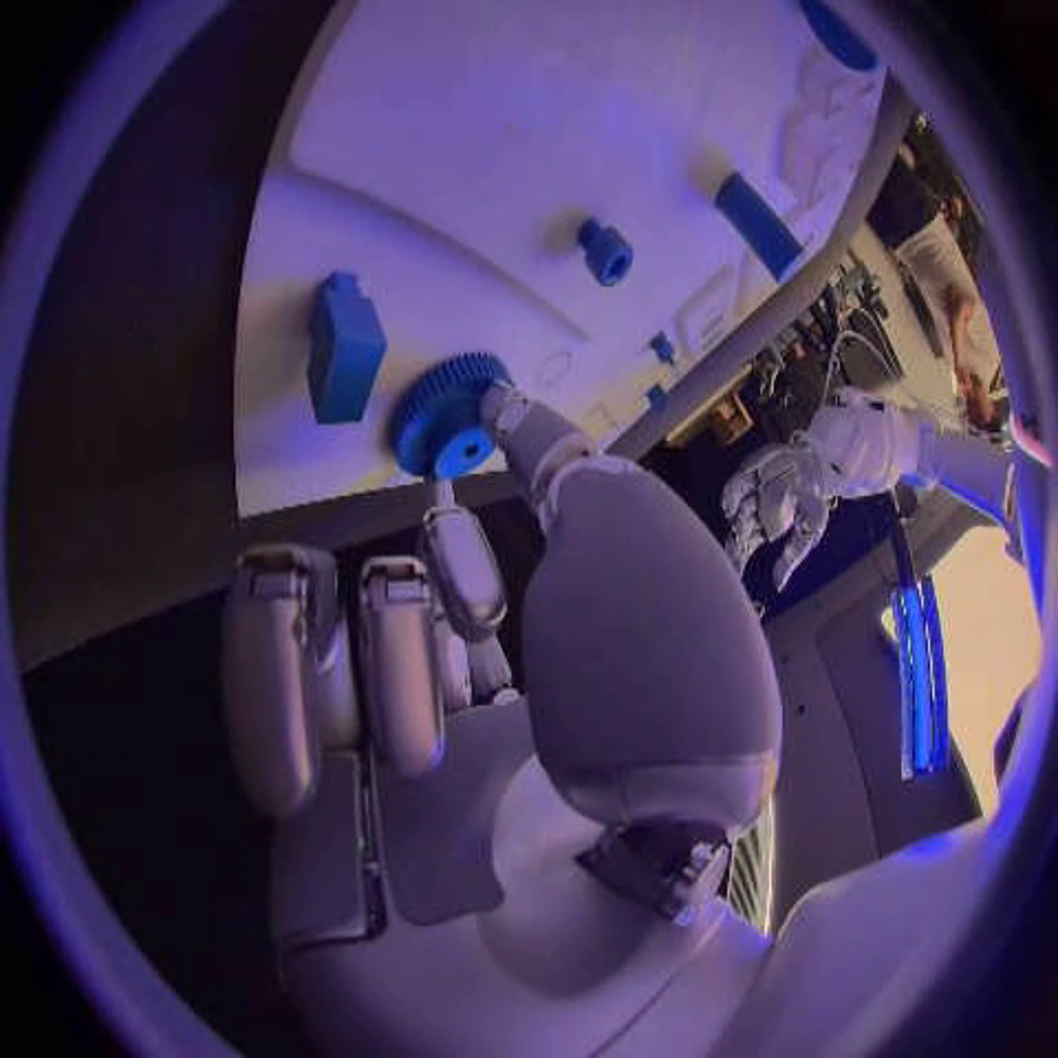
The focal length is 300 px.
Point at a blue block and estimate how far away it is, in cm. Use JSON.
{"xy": [347, 331], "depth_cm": 5.0}
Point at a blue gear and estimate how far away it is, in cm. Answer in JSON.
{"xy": [435, 430], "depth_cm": 12.2}
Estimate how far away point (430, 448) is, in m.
0.13
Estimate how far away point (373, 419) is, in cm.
10.7
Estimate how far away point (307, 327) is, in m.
0.06
